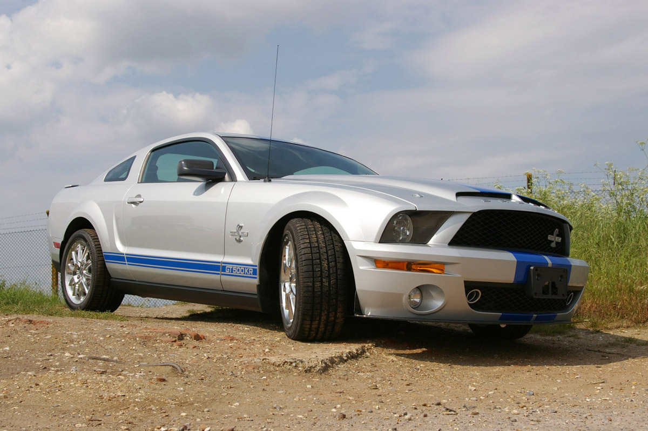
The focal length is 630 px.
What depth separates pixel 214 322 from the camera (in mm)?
5258

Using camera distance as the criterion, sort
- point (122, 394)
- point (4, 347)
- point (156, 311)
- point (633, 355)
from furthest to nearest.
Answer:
point (156, 311) → point (633, 355) → point (4, 347) → point (122, 394)

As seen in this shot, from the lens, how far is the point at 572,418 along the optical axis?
2.67 m

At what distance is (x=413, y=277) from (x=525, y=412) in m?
1.03

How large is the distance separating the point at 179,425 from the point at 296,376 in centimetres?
93

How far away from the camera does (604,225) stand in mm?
7172

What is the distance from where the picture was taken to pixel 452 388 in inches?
128

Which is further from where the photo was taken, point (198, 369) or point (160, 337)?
point (160, 337)

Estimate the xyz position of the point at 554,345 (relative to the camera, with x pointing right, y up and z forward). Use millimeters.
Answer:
(1779, -1005, 4844)

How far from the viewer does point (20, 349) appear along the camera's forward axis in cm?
352

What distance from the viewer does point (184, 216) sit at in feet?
15.5

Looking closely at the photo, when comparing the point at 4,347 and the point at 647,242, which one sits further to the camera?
the point at 647,242

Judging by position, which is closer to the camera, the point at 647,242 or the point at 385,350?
the point at 385,350

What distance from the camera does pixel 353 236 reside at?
3695 millimetres

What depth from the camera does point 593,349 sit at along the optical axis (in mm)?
4648

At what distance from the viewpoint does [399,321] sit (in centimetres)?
520

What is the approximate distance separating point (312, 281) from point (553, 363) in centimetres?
166

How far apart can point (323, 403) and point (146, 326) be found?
6.74 feet

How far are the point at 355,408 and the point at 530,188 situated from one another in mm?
7385

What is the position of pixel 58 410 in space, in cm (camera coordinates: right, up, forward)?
(-110, -80, 259)

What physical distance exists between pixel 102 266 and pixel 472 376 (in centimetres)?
344

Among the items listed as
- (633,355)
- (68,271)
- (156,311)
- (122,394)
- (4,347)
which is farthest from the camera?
(156,311)

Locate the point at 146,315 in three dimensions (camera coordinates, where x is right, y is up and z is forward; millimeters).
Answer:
(-1847, -1038, 6547)
